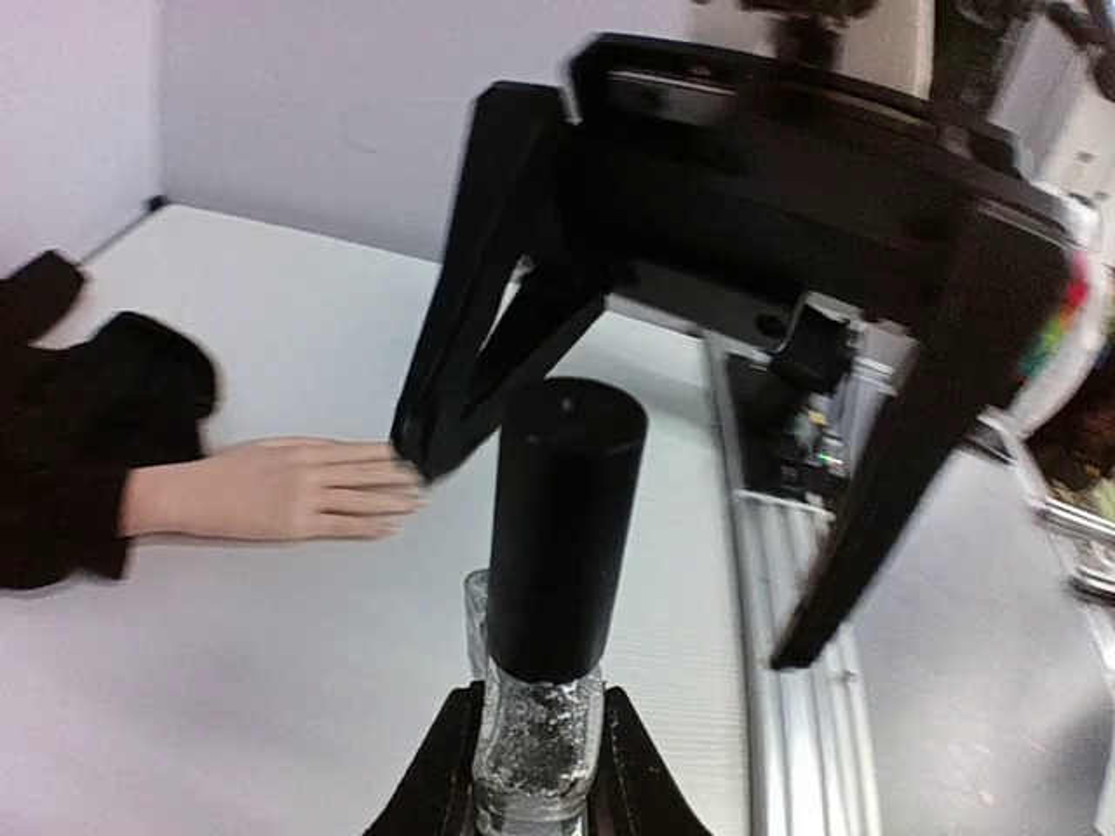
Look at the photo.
1. the depth at the black cylindrical cap, in cm?
The camera is 5.8 cm from the black cylindrical cap.
2. Does the black cylindrical cap surpass 3.1 cm in width?
No
